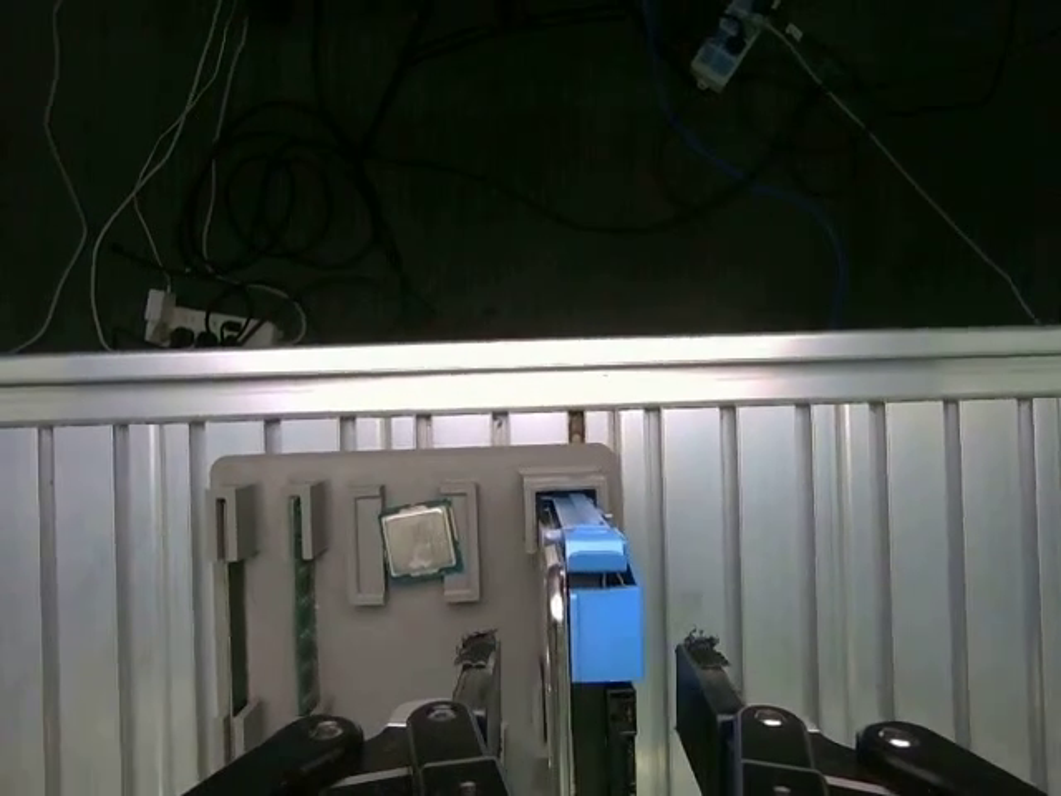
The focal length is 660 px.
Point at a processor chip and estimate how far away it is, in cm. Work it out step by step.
Pixel: (418, 531)
Edges: (414, 504), (426, 576)
Apparent span = √((426 - 414)² + (576 - 504)²) = 73 px
Actual span ≈ 3.6 cm
Depth = focal length · actual span / apparent span = 660 · 3.6 / 73 = 32.5 cm
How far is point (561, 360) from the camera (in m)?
0.341
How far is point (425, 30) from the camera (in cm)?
114.7
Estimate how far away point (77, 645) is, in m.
0.336
